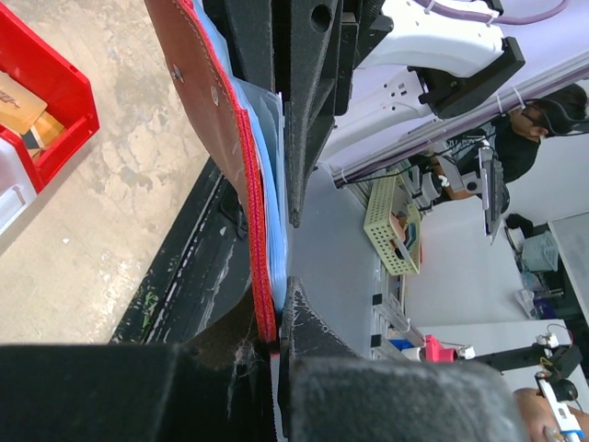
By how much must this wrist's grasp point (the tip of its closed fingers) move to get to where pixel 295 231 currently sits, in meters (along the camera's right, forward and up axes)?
(0.001, 0.596, 0.010)

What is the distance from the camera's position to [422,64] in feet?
1.181

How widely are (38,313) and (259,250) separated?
36.4cm

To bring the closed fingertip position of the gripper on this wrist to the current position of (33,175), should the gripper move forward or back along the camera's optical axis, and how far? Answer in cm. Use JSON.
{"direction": "forward", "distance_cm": 18.9}

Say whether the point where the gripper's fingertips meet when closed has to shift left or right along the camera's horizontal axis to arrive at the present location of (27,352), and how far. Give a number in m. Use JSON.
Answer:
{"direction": "left", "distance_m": 0.017}

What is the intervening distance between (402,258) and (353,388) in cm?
102.5

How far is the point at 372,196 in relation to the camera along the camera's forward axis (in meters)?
1.111

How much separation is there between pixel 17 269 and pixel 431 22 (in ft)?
1.490

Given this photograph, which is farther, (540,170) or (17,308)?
(540,170)

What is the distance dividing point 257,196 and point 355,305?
796 mm

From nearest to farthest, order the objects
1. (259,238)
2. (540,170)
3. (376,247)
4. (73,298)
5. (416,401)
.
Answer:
1. (416,401)
2. (259,238)
3. (73,298)
4. (376,247)
5. (540,170)

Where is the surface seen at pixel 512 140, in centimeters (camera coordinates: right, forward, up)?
(93.4, 155.4, 36.7)

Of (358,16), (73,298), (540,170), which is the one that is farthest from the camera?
(540,170)

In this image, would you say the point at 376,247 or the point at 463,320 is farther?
the point at 463,320

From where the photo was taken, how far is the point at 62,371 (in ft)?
0.103

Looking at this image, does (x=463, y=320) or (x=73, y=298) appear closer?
(x=73, y=298)

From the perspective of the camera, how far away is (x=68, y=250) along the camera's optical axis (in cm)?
38.7

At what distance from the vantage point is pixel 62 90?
1.268 feet

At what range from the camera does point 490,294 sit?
9.218 ft

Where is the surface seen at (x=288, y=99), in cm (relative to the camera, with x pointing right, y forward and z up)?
(-0.4, 14.0, 4.9)

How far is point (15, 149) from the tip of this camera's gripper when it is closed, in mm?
297

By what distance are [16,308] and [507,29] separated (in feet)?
2.861

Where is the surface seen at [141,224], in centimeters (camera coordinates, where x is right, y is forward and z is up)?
(-20.8, 46.9, 0.0)

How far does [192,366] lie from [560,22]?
2.857 feet

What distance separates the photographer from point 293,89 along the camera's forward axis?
0.450ft

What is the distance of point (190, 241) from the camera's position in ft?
1.717

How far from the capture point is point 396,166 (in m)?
1.161
